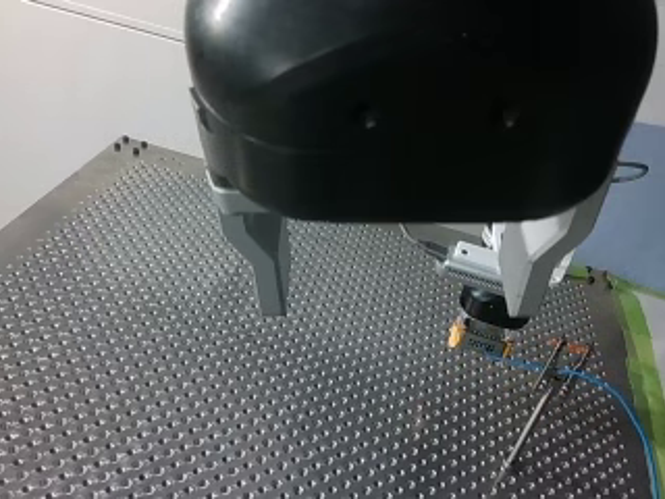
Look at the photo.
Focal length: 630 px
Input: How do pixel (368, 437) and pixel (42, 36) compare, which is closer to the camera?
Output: pixel (368, 437)
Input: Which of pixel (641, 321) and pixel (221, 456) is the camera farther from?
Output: pixel (641, 321)
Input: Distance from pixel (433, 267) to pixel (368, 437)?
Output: 13.8 inches
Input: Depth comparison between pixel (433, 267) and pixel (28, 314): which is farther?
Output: pixel (433, 267)
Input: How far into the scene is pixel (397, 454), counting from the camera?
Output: 24.2 inches
